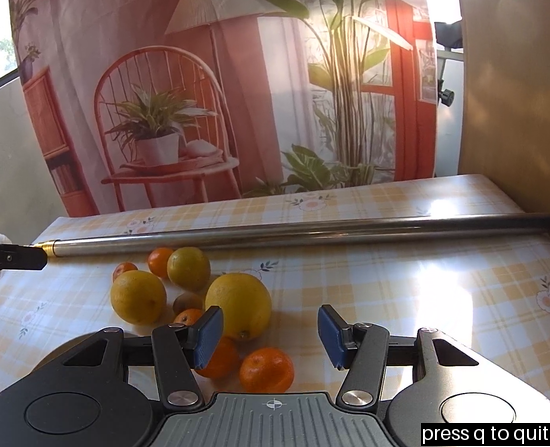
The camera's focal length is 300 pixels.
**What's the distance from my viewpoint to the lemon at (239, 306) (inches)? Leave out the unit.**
8.7

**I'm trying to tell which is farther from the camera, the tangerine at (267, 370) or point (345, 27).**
point (345, 27)

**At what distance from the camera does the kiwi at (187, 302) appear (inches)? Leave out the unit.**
10.5

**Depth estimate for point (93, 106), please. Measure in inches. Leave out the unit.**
27.5

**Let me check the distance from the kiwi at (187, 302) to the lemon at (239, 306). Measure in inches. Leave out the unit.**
2.9

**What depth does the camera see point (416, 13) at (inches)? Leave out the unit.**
18.3

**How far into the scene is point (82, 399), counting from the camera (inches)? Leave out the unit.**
1.8

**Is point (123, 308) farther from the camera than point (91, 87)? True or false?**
false

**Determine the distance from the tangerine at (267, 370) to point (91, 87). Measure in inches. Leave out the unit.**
33.9

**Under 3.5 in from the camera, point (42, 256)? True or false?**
false

